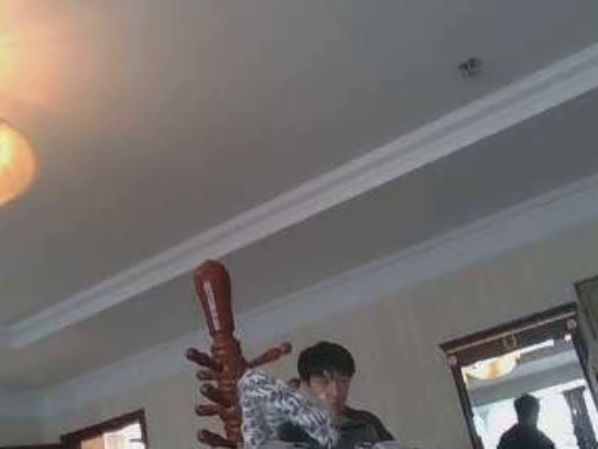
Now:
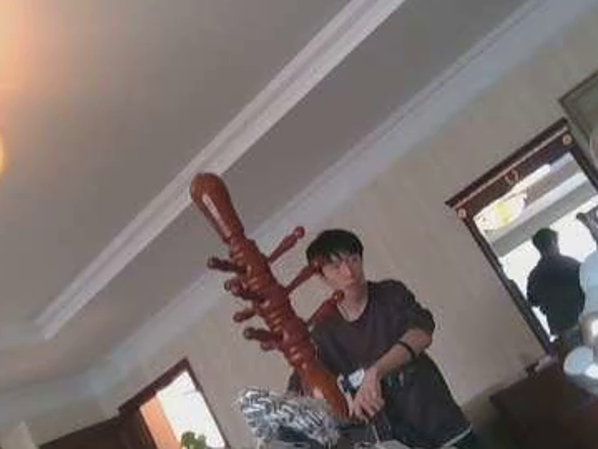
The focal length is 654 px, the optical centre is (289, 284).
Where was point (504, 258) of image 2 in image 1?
[482, 410]
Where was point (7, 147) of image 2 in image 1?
[38, 169]
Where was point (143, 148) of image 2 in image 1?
[169, 204]
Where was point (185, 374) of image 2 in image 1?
[136, 425]
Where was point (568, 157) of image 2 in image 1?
[568, 339]
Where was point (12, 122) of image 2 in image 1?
[51, 147]
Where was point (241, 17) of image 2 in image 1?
[300, 118]
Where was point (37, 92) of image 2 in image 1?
[87, 125]
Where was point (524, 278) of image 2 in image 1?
[496, 436]
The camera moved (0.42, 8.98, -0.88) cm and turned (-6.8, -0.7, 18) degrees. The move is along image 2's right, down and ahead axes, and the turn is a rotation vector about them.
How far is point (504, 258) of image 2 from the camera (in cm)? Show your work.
Match in image 1: (482, 410)
Lens distortion: small
With the camera's turn undone = (482, 410) rotated by (6.8, 0.7, -18) degrees = (506, 266)
Shift in y = 266 - 258 = 8 px, too small to triangulate
Estimated depth ≈ 354.9 cm
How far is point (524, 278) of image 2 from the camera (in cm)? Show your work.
Match in image 1: (496, 436)
Lens distortion: small
With the camera's turn undone = (496, 436) rotated by (6.8, 0.7, -18) degrees = (526, 286)
Shift in y = 286 - 278 = 8 px, too small to triangulate
Estimated depth ≈ 349.7 cm
